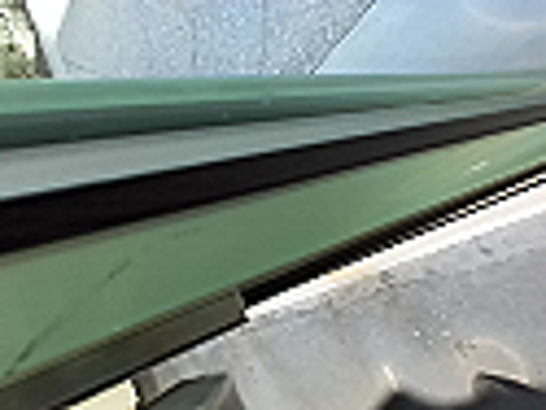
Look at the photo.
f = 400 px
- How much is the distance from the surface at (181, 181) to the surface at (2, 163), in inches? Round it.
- 2 in.
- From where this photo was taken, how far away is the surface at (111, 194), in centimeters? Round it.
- 12 cm.
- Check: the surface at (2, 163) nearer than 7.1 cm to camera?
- No.
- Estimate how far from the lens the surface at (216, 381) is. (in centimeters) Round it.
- 13 cm.
